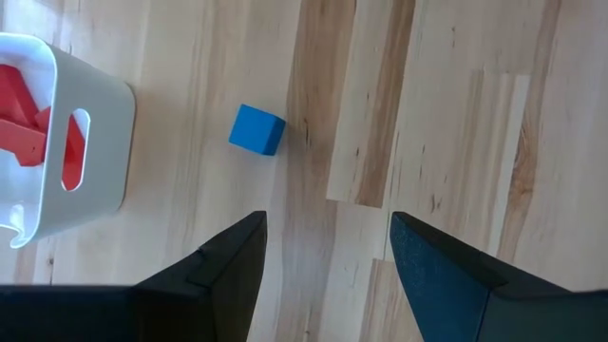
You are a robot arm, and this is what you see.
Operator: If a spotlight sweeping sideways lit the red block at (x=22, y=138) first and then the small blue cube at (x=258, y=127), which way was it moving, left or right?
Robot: right
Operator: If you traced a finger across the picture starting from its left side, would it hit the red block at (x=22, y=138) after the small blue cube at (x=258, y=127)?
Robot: no
